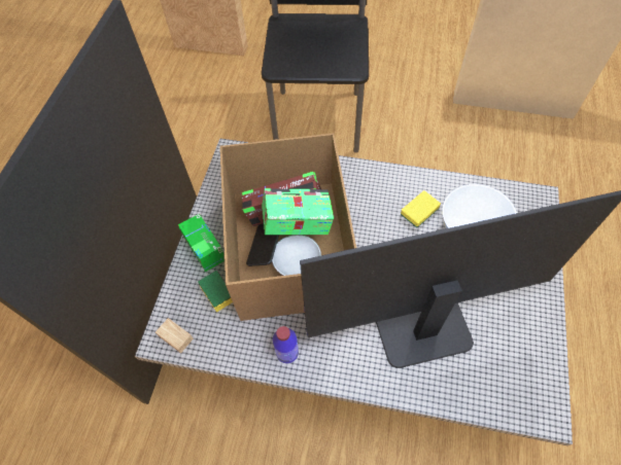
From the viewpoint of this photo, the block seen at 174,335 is 1.26 m away.
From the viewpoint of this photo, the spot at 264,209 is 1.26 m away.
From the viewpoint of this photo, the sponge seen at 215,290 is 1.31 m away.
